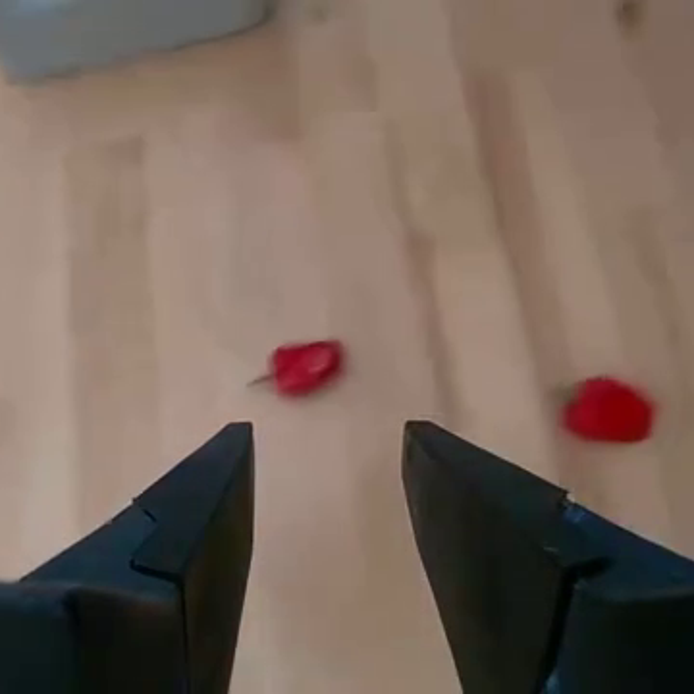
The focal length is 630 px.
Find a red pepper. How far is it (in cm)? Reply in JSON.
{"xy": [307, 365], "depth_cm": 29.7}
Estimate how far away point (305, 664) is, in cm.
28.1
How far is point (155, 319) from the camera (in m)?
0.333
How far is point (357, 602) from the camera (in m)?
0.286
